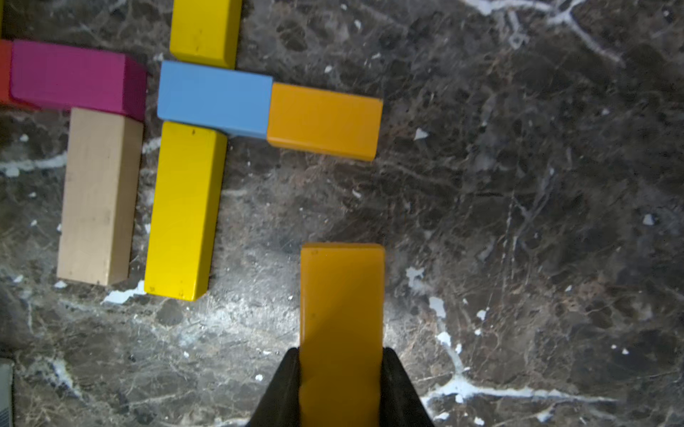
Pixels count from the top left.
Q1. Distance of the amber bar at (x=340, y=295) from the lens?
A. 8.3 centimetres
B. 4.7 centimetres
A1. A

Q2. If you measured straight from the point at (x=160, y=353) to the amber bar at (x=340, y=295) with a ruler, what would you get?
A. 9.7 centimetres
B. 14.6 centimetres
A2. B

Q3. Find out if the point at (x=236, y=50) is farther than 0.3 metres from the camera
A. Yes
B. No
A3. B

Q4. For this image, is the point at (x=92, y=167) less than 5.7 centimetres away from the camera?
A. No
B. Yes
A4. A

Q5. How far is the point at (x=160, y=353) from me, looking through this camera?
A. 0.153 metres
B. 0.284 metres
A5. A

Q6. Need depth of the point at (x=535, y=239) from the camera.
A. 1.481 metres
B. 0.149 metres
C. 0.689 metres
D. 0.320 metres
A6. B

